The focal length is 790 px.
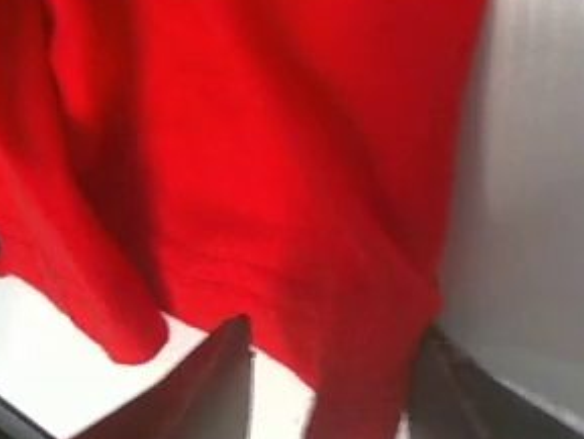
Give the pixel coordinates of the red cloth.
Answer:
(211, 49)

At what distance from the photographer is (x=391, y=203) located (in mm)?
128

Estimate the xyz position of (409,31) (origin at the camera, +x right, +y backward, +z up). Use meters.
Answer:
(0.018, -0.119, 0.028)

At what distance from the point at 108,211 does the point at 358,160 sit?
79 millimetres

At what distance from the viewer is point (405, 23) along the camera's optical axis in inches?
4.66

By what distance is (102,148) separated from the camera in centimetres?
17.8

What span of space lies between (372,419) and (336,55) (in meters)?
0.065

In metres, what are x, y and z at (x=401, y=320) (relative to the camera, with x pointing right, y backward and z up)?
(0.019, -0.133, -0.017)

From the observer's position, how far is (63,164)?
0.572ft

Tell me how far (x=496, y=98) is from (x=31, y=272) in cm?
17.1

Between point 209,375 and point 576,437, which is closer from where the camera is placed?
point 576,437

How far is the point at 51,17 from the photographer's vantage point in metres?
0.169

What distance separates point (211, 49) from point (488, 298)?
7.0 centimetres

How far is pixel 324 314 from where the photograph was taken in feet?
0.479

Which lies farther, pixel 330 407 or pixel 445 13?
pixel 330 407

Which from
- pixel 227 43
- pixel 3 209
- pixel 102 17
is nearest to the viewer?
pixel 227 43

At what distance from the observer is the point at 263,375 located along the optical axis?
0.189 metres

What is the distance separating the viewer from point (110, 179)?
0.183 meters
